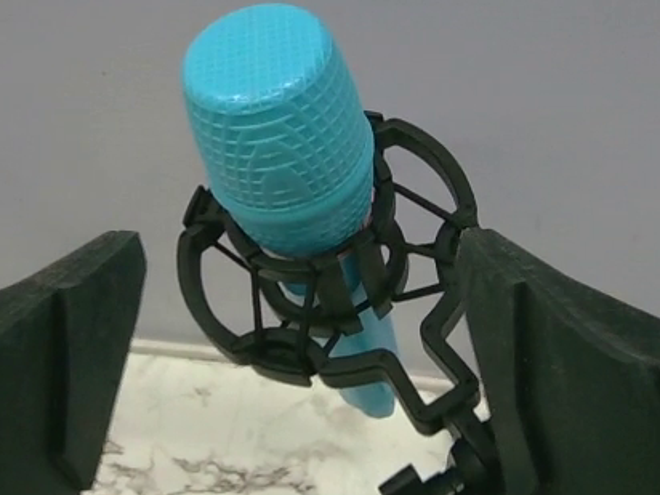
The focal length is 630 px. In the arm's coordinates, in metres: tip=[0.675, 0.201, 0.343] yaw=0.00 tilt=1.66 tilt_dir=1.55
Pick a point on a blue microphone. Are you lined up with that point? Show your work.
Blue microphone: pixel (282, 135)
Going straight down, the gripper lands at: (330, 342)
Error right in the picture ≈ 0.001 m
Error up in the picture ≈ 0.011 m
Picture right, in the arm's axes = (cos(yaw), sin(yaw)) = (cos(0.00), sin(0.00)) = (1.000, 0.000)
Picture up, in the arm's axes = (-sin(yaw), cos(yaw)) = (0.000, 1.000)
Move = error right × picture right + error up × picture up = 0.001 × (1.000, 0.000) + 0.011 × (0.000, 1.000) = (0.001, 0.011) m
Goal = tip + move = (0.675, 0.201) + (0.001, 0.011) = (0.676, 0.212) m
Distance to move = √(0.001² + 0.011²) = 0.011 m
Lined up (within 0.02 m)? 0.011 < 0.02, so yes
